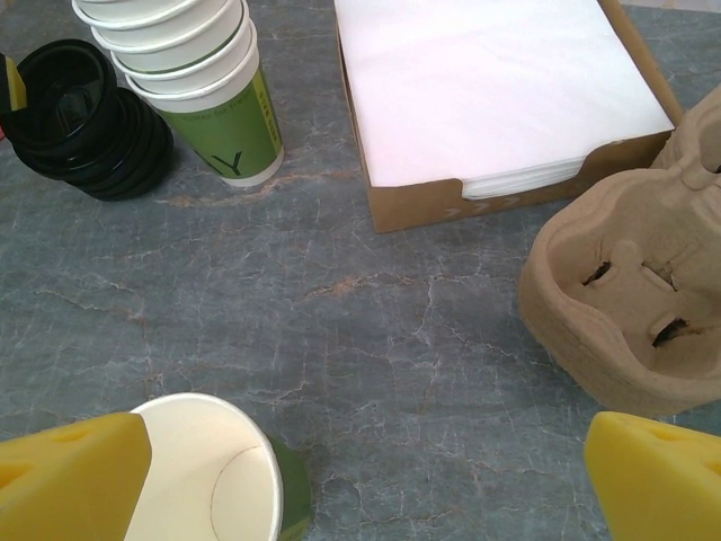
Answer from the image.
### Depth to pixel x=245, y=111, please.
0.297m

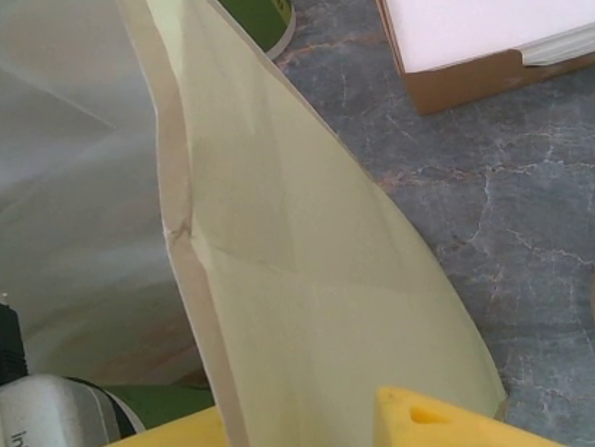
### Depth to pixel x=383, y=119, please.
0.346m

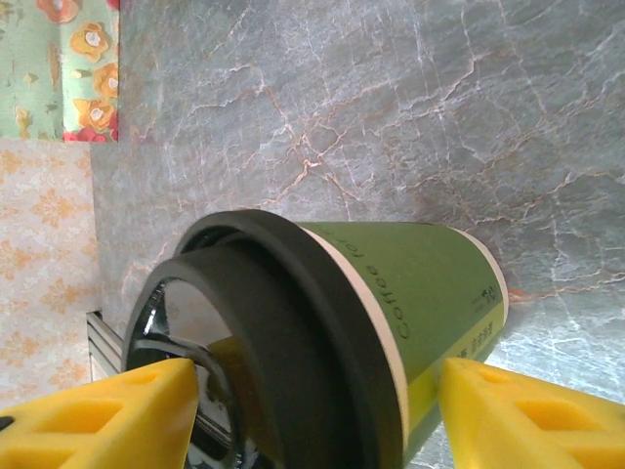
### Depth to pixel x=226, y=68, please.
0.277m

